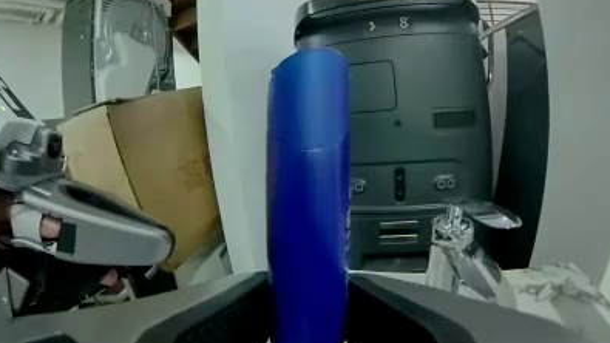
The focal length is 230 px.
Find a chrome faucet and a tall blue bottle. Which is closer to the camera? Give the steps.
Chrome faucet: pixel (453, 235), depth ~ 19.5 cm
Tall blue bottle: pixel (309, 84), depth ~ 7.3 cm
Compare the depths: 7.3 < 19.5
Closer: tall blue bottle
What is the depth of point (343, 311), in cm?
7.8
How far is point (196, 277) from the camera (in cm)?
86.4
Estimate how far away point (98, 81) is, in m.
0.891
